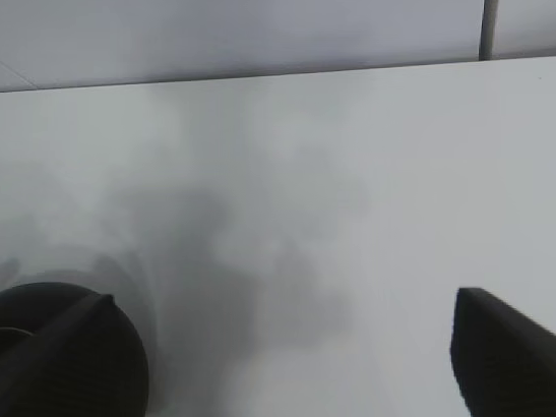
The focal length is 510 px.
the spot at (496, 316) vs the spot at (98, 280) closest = spot at (496, 316)
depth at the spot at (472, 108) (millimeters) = 350
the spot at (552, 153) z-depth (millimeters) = 328
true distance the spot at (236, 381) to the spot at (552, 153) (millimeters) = 250
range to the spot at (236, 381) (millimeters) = 333
